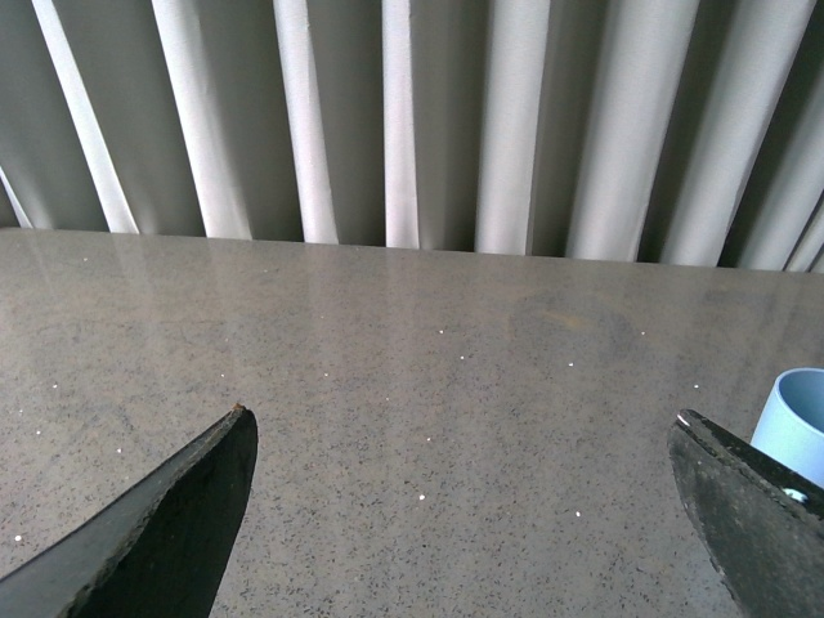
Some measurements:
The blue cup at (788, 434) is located 310 millimeters from the end effector's fingertips.
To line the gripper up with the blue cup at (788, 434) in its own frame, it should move 223 millimeters to the right and 149 millimeters down.
